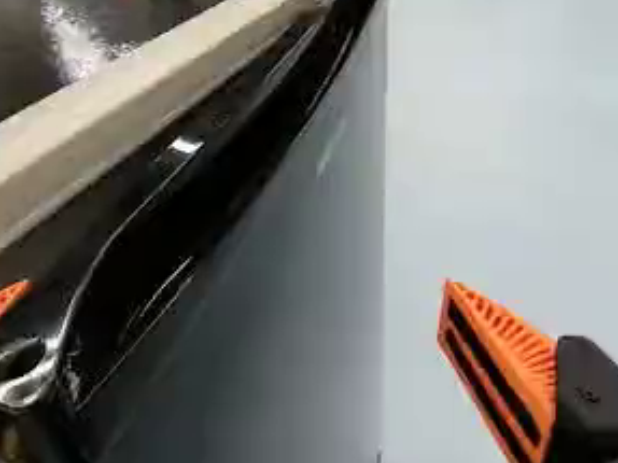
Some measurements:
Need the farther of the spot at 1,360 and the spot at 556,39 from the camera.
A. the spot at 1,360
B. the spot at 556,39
B.
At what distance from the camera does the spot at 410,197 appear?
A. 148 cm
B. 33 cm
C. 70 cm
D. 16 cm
A.
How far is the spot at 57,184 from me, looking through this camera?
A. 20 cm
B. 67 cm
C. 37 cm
A.
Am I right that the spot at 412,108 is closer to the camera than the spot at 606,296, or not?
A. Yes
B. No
B.
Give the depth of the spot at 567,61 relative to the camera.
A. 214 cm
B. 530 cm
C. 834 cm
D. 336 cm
A.
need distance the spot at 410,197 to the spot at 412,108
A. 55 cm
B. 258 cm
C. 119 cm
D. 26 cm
A.
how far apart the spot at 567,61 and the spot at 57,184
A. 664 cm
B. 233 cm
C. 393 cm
B.
